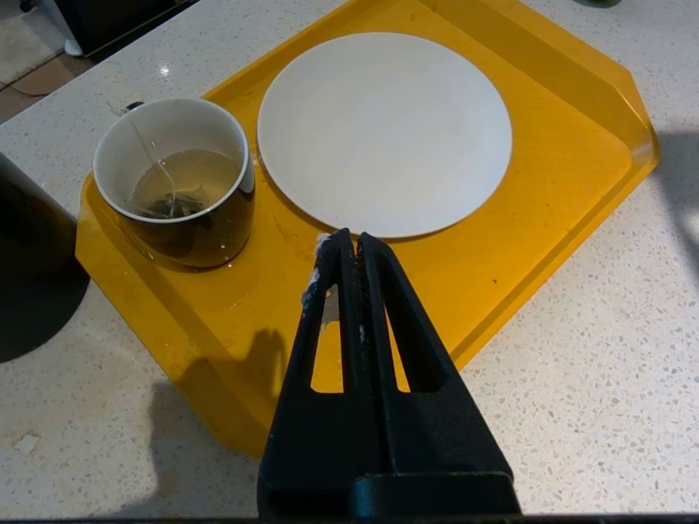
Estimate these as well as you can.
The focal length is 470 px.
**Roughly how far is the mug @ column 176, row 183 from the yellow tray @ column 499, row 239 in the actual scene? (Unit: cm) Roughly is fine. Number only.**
24

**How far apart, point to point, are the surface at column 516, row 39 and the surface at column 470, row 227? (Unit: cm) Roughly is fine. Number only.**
19

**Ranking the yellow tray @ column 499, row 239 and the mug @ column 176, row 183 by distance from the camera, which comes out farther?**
yellow tray

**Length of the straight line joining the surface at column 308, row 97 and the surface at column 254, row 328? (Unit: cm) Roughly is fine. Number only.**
21

